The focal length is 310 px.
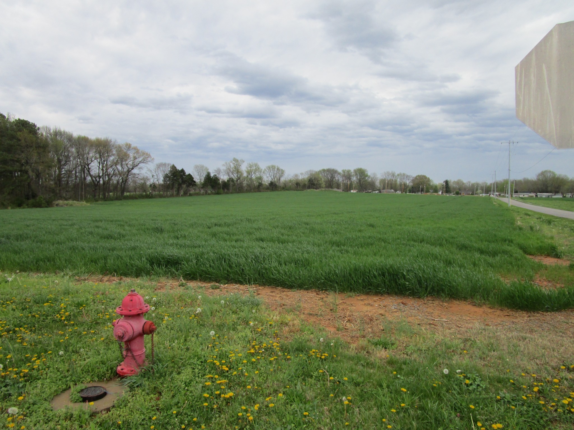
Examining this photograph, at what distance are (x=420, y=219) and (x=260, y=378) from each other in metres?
19.2

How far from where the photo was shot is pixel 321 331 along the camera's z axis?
13.5ft

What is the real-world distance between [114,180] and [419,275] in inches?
3336

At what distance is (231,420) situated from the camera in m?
2.47

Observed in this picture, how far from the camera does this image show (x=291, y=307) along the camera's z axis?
16.9 feet

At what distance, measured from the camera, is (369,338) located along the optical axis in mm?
3986

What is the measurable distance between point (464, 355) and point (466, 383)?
2.08 ft

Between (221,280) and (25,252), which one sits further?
(25,252)

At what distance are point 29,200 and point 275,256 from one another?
57.8 meters

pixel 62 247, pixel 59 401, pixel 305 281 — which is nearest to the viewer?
pixel 59 401

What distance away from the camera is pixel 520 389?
2799mm

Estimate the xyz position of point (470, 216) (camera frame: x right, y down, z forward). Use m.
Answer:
(13.42, 0.13, 22.88)

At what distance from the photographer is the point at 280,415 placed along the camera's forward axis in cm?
252

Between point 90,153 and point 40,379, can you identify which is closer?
point 40,379

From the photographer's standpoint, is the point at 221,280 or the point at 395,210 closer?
the point at 221,280

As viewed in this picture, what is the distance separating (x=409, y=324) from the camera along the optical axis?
4.47 metres

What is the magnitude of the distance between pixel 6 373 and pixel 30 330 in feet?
3.73

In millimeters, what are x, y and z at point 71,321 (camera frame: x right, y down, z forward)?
(-2909, 1438, 4211)

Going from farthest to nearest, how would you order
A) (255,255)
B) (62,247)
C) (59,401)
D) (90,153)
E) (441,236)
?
(90,153) > (441,236) > (62,247) > (255,255) > (59,401)

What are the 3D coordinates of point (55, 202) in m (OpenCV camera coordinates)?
(-39.00, -2.15, 52.69)

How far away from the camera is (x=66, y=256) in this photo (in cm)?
830

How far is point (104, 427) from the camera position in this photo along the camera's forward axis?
2404 mm

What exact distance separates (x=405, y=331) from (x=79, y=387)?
371 centimetres
